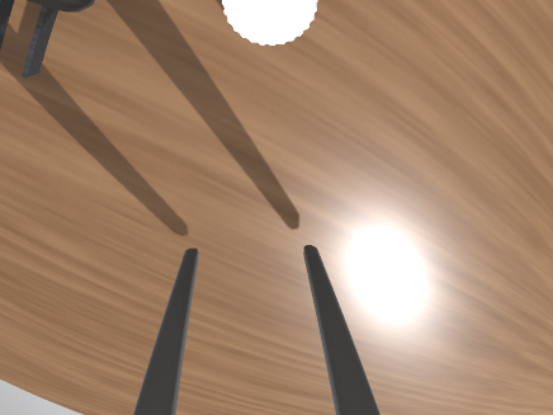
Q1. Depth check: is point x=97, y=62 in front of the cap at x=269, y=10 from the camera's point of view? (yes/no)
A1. No

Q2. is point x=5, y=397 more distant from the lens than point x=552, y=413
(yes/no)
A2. Yes

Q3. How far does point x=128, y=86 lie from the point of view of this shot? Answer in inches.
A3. 3.3 inches

